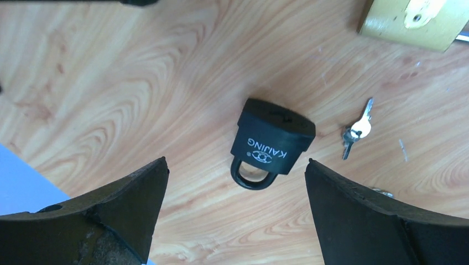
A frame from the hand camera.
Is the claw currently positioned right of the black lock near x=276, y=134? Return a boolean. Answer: false
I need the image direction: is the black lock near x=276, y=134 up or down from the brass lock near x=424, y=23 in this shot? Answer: down
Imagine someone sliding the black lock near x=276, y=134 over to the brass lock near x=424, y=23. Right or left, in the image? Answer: right
